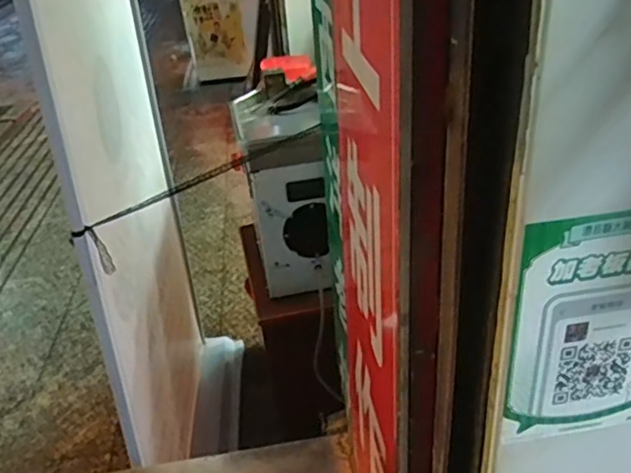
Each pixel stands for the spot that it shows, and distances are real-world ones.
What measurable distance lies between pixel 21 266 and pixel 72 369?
2.579ft

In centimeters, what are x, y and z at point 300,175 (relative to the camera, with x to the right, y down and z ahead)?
(-3.3, -13.6, 134.3)

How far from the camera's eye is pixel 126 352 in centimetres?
107.5

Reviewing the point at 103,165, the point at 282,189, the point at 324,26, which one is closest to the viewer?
the point at 324,26

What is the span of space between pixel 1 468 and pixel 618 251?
5.873 feet

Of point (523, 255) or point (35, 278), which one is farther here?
point (35, 278)

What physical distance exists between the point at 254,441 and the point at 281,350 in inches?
10.92

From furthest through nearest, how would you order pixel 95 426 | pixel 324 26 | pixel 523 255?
pixel 95 426
pixel 324 26
pixel 523 255

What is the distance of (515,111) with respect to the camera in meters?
0.402

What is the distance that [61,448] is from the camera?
175.5cm

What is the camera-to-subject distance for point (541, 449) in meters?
0.563

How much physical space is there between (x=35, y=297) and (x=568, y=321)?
2.297 metres

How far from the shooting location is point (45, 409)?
6.182 ft

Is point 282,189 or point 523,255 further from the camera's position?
point 282,189

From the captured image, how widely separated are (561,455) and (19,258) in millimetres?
2562

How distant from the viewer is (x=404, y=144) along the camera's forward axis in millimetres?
460

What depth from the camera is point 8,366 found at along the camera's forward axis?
6.766 feet

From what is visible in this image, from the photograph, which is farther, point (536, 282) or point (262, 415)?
point (262, 415)

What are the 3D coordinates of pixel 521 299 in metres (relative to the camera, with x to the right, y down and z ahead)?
(0.164, 0.050, 0.468)

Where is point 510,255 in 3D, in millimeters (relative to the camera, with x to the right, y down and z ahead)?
(149, 14, 450)

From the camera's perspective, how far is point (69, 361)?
80.80 inches

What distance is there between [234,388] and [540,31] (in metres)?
1.774

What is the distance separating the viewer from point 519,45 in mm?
385
